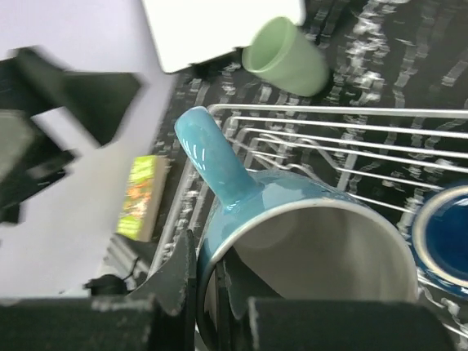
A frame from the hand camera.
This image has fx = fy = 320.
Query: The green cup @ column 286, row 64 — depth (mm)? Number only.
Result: 402
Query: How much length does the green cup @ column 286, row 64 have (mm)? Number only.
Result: 119
